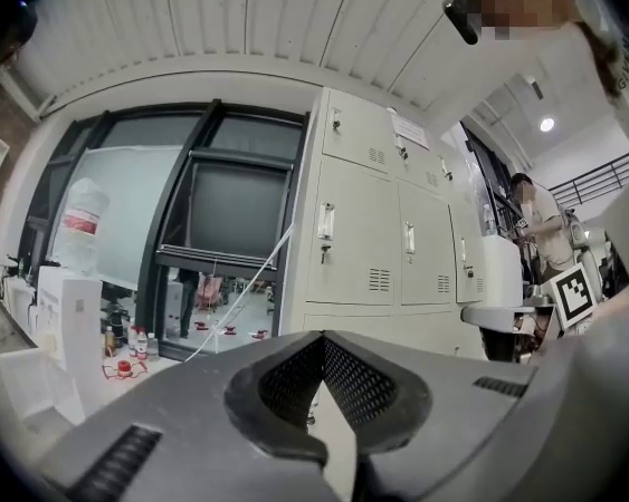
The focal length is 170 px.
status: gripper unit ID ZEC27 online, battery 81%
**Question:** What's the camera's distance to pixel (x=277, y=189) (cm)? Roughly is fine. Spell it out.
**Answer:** one hundred twenty-nine centimetres

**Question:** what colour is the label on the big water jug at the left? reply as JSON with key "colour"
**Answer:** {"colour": "red"}

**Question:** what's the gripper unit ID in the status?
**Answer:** The gripper unit ID is ZEC27.

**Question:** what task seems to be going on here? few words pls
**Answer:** unclear, gripper facing metal cabinets

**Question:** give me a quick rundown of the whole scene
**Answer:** A wide-angle view from a gripper looks toward a bank of pale metal cabinets with handles and keyholes. On the left are dark-framed windows and a white water dispenser with a large jug on top, with bottles on the floor nearby. On the right a person stands near a black and white square marker, under a white ribbed ceiling.

